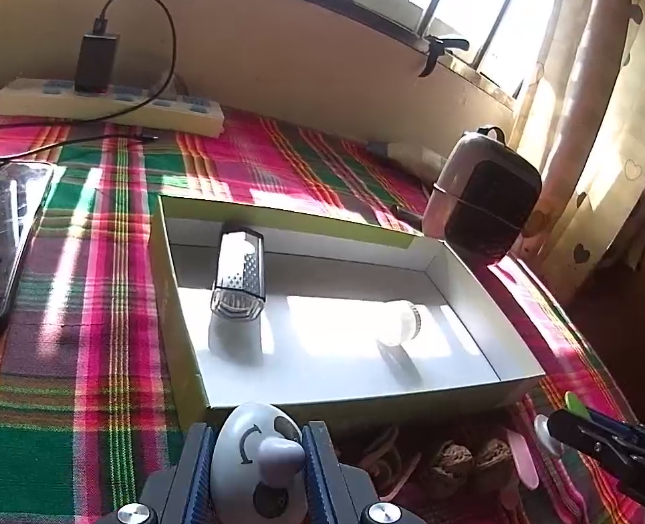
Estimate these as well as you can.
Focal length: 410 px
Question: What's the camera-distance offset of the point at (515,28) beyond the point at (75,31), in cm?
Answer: 26.0 cm

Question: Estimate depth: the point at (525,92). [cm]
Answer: 61.2 cm

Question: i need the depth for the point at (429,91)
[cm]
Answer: 66.0 cm

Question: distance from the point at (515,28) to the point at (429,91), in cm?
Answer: 27.3 cm

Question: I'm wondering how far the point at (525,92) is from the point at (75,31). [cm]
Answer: 68.4 cm

